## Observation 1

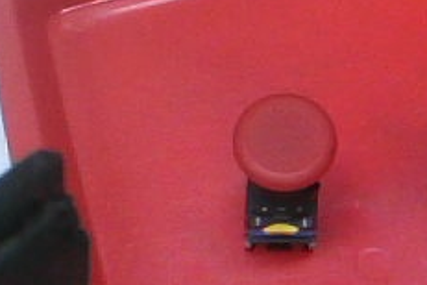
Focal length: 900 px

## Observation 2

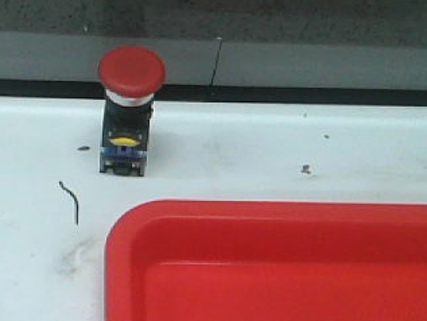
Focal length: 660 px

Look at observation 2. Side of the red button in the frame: left.
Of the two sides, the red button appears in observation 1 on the right.
